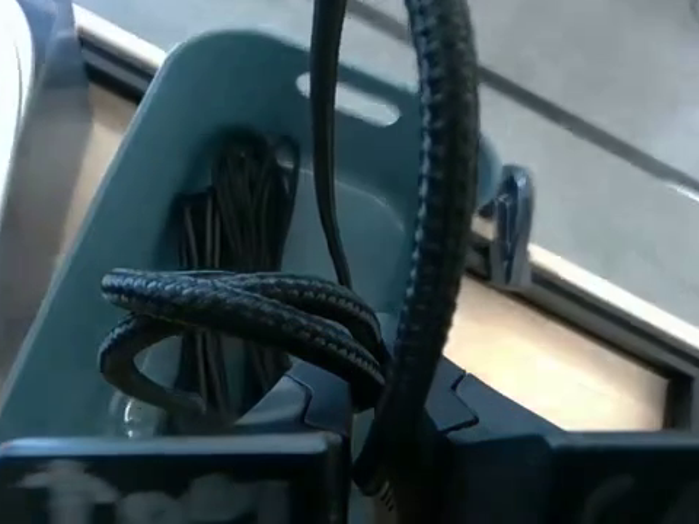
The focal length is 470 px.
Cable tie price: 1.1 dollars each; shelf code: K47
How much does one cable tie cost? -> 1.1 dollars
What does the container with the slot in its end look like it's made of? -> It looks like it's made of smooth plastic.
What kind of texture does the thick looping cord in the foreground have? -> It has a braided, woven-looking texture along its length.
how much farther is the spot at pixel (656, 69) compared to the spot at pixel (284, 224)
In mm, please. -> about 1556 millimeters
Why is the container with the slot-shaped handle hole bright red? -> It isn't red; the container is a muted blue-green.
